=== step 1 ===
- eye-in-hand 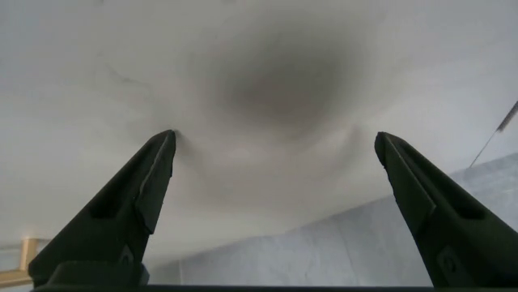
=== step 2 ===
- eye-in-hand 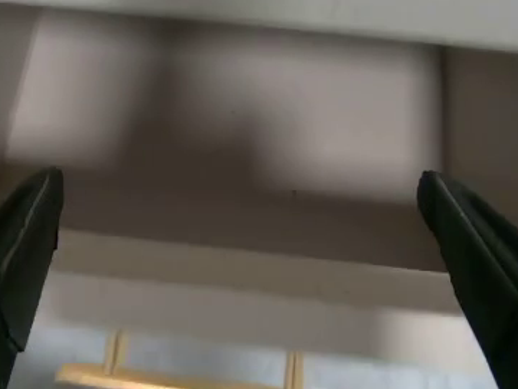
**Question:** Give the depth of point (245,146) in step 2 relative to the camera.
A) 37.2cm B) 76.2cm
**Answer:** A

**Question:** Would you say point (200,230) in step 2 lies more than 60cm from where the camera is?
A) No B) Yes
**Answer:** A

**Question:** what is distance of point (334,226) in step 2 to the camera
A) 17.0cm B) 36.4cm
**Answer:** B

